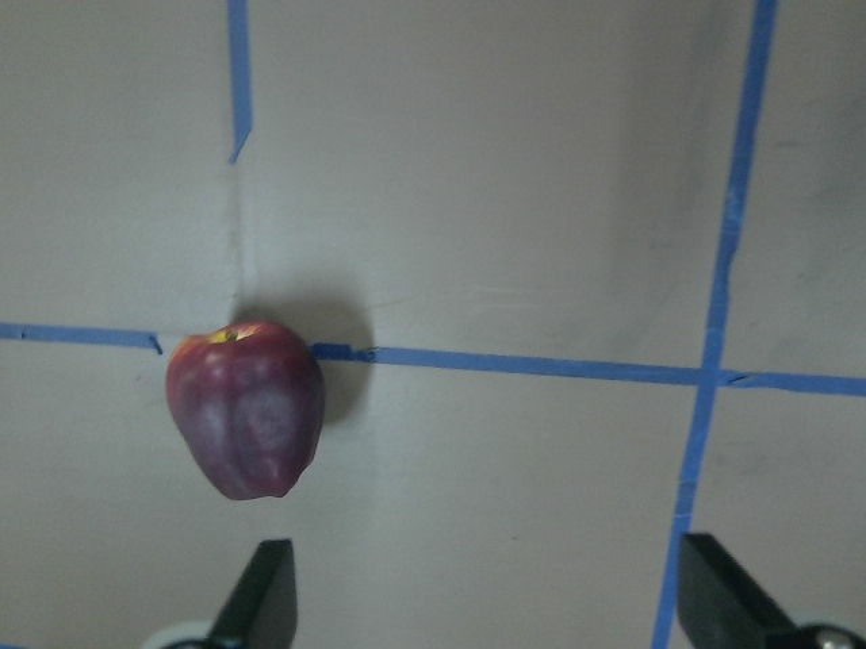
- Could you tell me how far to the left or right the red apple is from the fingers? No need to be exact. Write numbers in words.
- ten centimetres to the left
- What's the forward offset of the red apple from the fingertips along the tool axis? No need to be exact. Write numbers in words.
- fourteen centimetres
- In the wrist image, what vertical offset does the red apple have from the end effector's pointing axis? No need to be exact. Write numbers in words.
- two centimetres up
